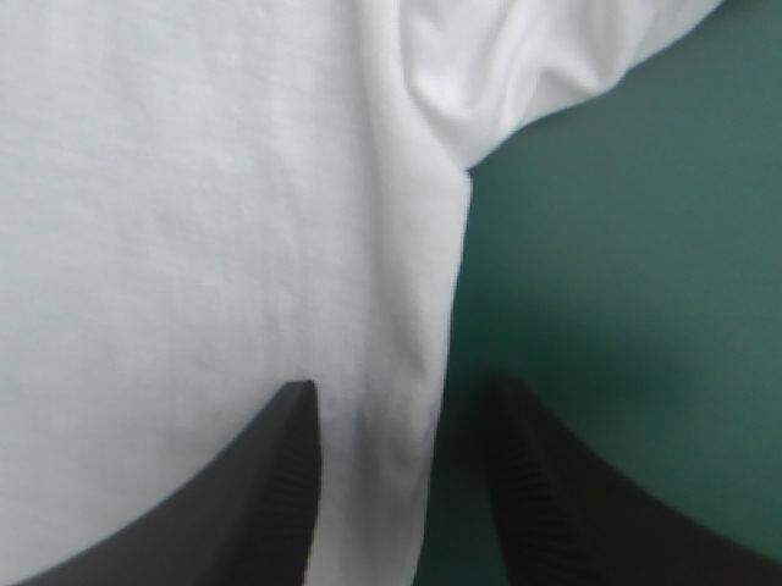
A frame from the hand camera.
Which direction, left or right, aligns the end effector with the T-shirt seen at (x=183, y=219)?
left
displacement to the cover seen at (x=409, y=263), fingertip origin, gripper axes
right: 2 mm, up: 32 mm, forward: 6 mm
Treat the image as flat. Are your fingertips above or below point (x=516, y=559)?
above
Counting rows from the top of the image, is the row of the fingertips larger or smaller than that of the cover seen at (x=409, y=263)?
larger
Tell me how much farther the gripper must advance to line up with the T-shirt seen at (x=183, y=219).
10 mm
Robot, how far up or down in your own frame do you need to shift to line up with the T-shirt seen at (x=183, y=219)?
up: 40 mm
